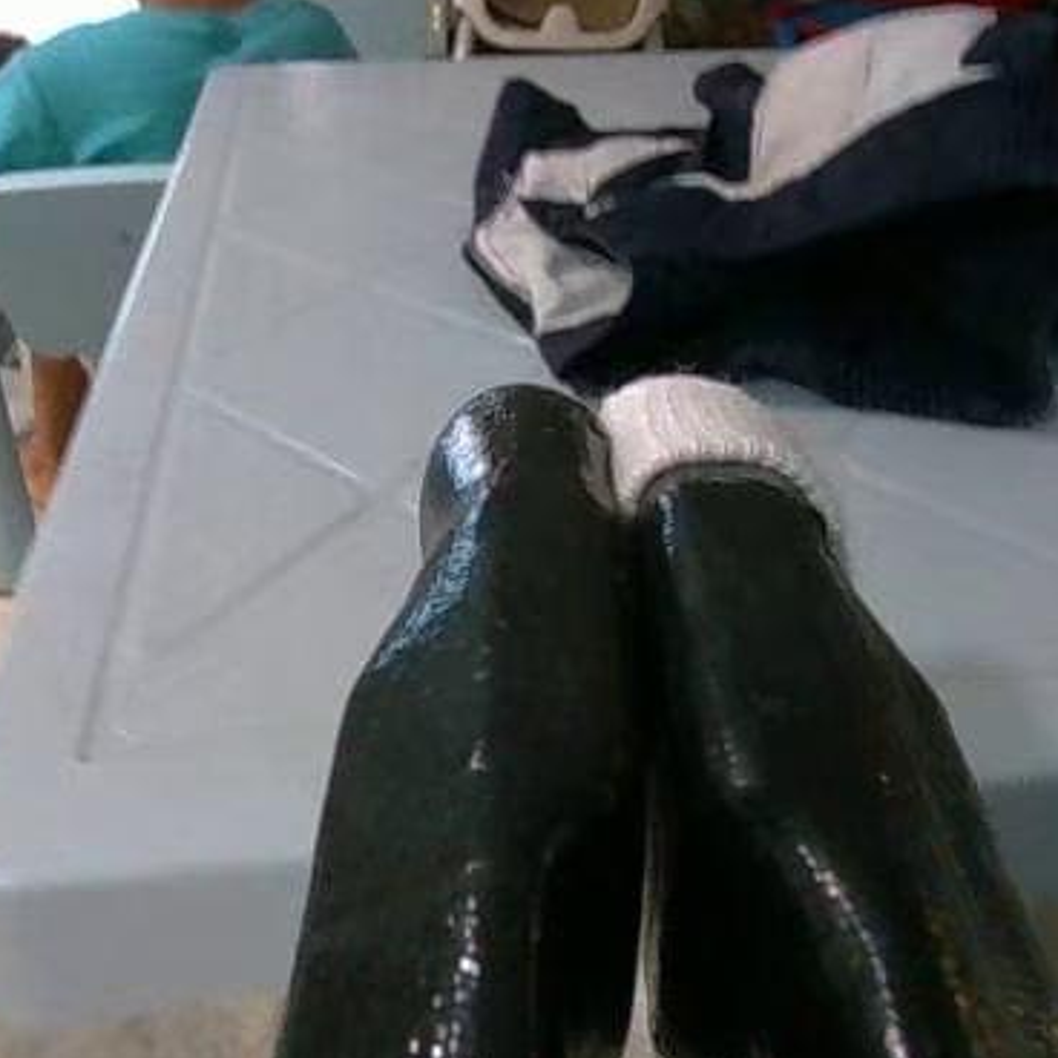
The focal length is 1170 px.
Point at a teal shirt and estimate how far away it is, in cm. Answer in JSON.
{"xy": [104, 96], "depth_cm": 98.2}
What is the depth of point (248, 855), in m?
0.24
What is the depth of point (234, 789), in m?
0.26
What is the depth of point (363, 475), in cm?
36.8
